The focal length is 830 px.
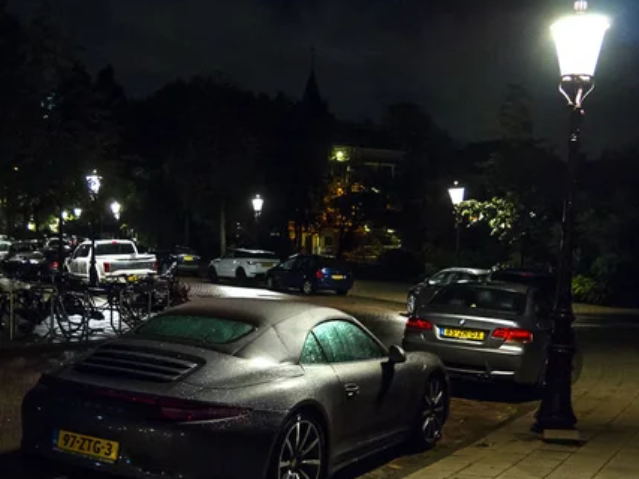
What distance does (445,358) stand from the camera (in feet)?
35.0

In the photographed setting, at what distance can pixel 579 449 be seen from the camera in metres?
7.73

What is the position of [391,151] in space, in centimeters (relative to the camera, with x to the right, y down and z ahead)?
(536, -651, 6203)

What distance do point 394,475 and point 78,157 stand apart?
2435 centimetres

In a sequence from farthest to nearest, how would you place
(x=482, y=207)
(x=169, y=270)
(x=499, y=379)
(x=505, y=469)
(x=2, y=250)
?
(x=2, y=250), (x=482, y=207), (x=169, y=270), (x=499, y=379), (x=505, y=469)

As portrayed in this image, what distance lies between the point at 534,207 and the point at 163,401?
32791 millimetres

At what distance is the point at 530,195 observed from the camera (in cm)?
3637

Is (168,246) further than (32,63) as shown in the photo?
Yes

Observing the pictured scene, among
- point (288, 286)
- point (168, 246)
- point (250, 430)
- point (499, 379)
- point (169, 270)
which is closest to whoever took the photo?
point (250, 430)

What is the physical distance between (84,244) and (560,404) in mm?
25931

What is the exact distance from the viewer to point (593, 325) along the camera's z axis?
22340 millimetres

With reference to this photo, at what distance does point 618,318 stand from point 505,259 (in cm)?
1286

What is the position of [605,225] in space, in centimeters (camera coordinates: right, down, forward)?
(1087, -54, 3141)

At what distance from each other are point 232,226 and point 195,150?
6.86m

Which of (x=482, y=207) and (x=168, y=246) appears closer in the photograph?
(x=482, y=207)

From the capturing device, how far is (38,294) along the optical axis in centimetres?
1629

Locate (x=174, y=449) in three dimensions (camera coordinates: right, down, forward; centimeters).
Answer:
(-89, 130, 513)

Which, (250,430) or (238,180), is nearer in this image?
(250,430)

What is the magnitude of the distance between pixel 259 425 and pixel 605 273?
90.2 feet

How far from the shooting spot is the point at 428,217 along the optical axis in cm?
5034

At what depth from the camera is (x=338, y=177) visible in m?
47.5

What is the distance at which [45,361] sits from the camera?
12.6 metres

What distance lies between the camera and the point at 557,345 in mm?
8792
